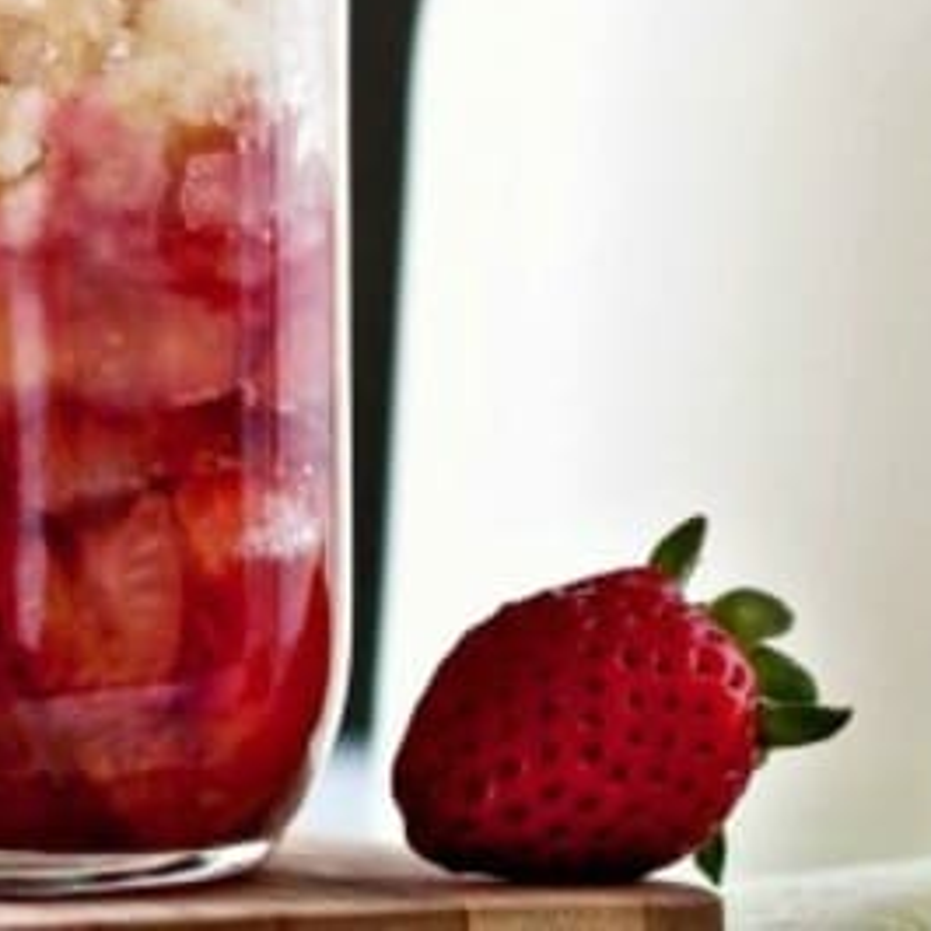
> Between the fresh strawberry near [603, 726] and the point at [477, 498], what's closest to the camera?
the fresh strawberry near [603, 726]
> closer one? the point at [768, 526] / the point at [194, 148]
the point at [194, 148]
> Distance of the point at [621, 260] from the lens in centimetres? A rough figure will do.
roughly 74 centimetres
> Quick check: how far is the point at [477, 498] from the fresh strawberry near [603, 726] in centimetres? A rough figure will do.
roughly 15 centimetres
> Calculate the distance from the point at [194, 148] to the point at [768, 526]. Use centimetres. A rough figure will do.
roughly 16 centimetres
